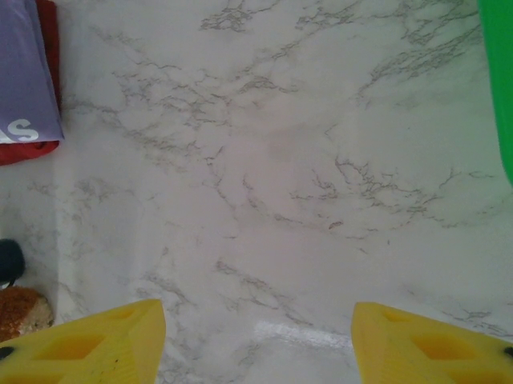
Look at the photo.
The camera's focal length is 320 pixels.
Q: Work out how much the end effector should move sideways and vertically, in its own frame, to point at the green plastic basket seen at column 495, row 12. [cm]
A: 11.5 cm to the right, 8.9 cm up.
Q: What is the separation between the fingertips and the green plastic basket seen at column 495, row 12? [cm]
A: 18.1 cm.
